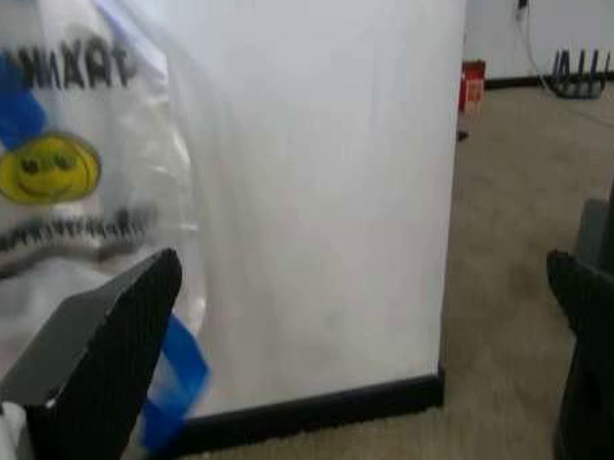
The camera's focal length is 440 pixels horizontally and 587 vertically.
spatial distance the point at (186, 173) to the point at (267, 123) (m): 0.110
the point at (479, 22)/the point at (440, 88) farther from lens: point at (479, 22)
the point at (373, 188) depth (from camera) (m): 0.592
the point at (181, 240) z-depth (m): 0.522
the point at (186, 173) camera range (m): 0.505
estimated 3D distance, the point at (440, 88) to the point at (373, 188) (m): 0.129
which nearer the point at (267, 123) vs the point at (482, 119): point at (267, 123)
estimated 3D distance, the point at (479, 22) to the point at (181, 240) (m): 2.458
